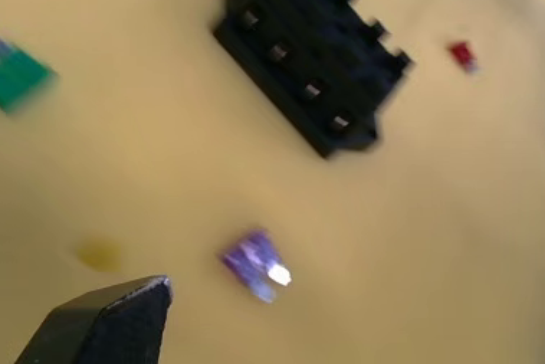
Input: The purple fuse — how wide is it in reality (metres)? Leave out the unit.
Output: 0.020
